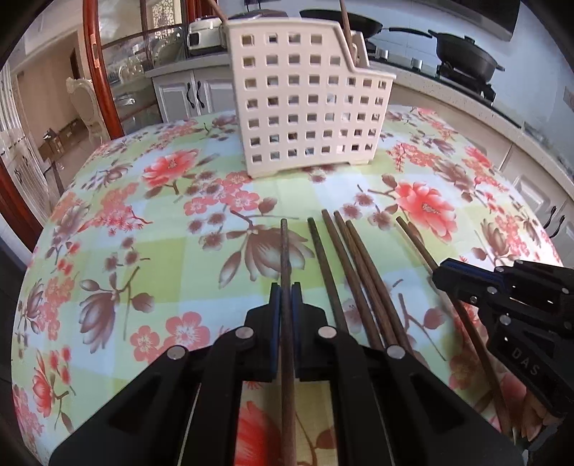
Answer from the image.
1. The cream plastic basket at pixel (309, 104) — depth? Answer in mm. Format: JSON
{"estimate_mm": 160}
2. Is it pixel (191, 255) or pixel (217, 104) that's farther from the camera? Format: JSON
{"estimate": "pixel (217, 104)"}
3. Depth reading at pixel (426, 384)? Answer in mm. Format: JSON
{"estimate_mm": 49}
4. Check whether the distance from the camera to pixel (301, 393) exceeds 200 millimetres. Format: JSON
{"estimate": false}
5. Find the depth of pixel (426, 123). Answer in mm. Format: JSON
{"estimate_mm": 352}
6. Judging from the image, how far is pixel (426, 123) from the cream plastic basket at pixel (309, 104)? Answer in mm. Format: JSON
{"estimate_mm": 358}
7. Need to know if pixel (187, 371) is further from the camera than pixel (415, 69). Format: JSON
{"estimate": false}
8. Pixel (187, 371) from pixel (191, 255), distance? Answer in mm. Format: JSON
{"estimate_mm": 106}
